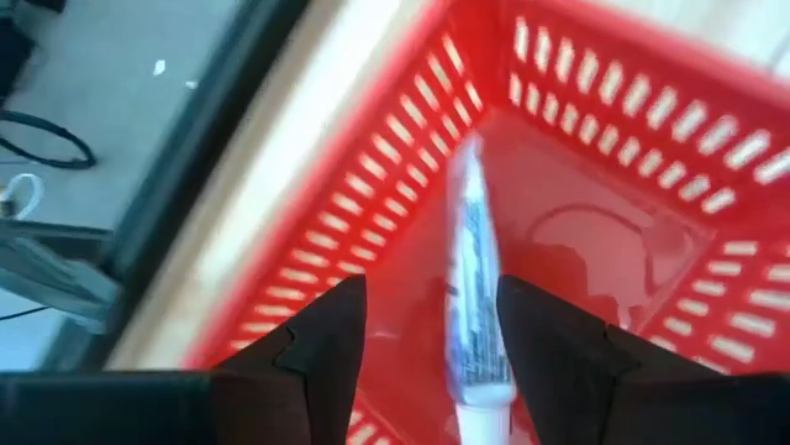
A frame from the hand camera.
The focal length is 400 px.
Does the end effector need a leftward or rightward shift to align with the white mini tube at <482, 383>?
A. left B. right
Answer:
B
